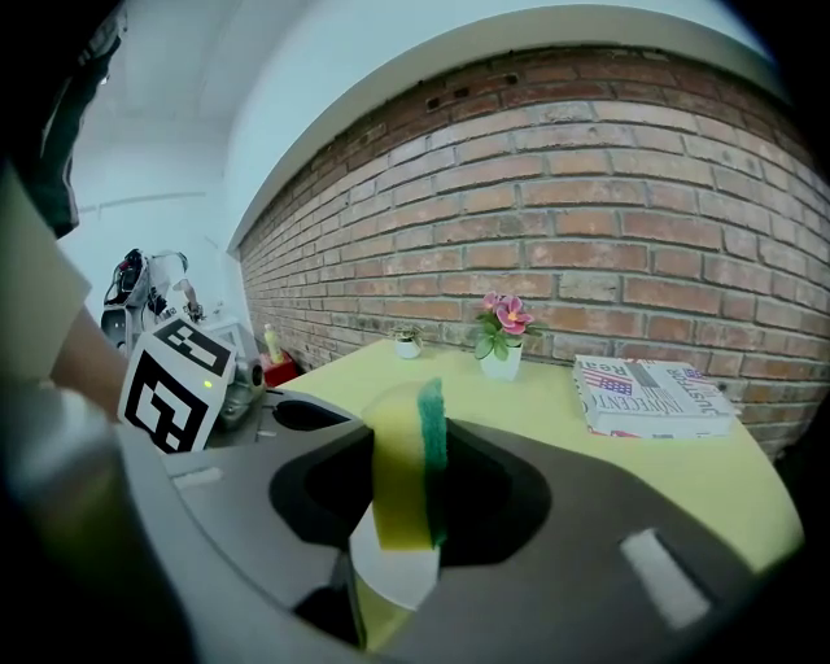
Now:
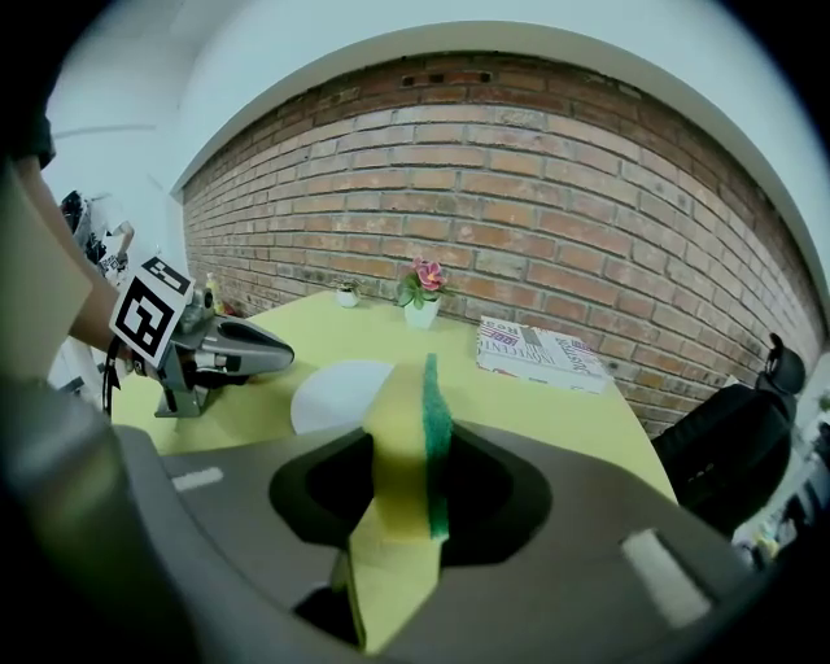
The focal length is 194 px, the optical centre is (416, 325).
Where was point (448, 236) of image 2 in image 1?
[519, 262]
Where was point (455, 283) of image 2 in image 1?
[537, 317]
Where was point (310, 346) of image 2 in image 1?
hidden
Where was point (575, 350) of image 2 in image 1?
[692, 383]
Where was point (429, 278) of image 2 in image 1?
[511, 318]
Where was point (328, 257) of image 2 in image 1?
[383, 303]
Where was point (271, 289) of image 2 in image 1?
[328, 339]
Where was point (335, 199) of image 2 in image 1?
[382, 241]
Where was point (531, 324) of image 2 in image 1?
[634, 357]
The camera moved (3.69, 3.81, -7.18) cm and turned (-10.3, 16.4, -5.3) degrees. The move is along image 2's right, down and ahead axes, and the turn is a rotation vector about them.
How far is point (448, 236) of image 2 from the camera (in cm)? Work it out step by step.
Same point in image 1: (519, 262)
Lens distortion: too large to triangulate
Depth: about 43.2 cm
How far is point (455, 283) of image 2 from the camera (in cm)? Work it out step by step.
Same point in image 1: (537, 317)
Lens distortion: too large to triangulate
Depth: about 46.4 cm
